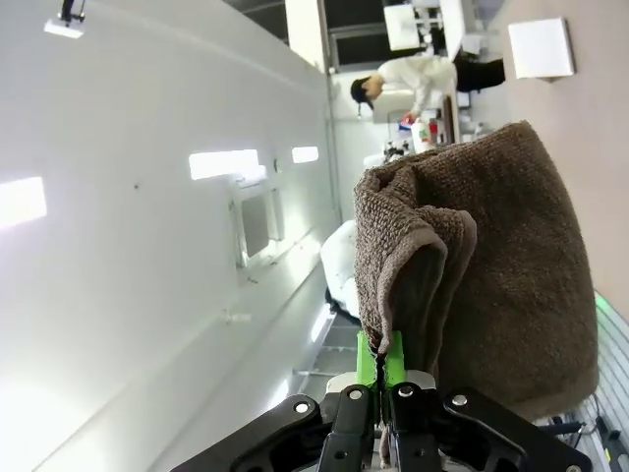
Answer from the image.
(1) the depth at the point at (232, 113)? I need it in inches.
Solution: Somewhere near 115.1 inches.
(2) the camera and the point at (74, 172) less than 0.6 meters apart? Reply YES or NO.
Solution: NO.
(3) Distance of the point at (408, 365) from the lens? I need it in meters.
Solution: Close to 0.127 meters.
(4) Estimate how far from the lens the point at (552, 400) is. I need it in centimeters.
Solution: Depth: 13.0 centimeters.
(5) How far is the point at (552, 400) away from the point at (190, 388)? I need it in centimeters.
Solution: Roughly 247.1 centimeters.
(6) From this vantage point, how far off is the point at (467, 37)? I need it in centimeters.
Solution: Approximately 138.6 centimeters.
